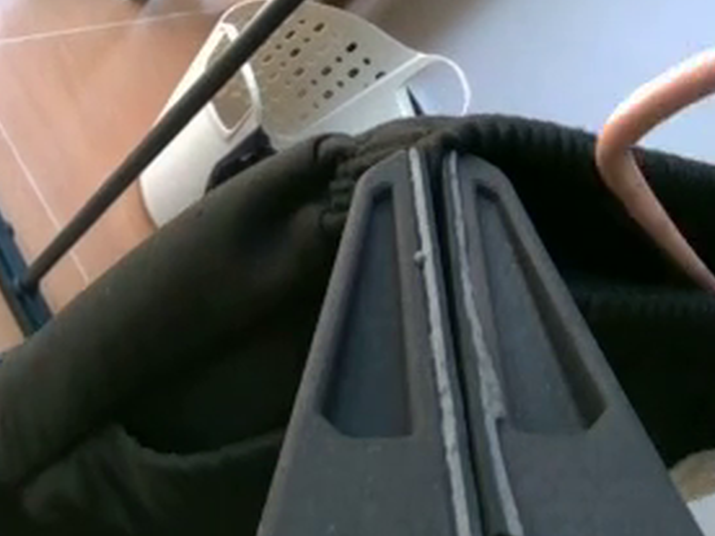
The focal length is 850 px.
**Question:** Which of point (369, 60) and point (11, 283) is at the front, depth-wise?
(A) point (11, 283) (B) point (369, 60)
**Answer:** (A) point (11, 283)

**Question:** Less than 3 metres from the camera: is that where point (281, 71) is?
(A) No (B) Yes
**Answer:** (B) Yes

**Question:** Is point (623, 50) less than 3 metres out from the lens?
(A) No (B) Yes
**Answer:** (B) Yes

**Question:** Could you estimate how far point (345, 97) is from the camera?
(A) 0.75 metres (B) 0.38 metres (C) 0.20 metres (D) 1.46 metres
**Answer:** (D) 1.46 metres

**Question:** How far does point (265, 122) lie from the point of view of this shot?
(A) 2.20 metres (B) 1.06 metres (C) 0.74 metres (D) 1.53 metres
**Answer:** (D) 1.53 metres

